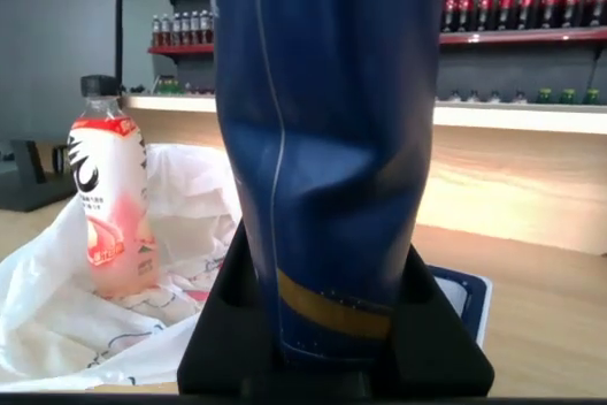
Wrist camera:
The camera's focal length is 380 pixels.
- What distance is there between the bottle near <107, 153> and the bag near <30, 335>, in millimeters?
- about 161 mm
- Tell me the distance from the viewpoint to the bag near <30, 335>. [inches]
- about 11.6 in
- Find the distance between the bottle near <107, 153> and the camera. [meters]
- about 0.337 m
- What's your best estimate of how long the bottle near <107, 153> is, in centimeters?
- about 21.4 cm
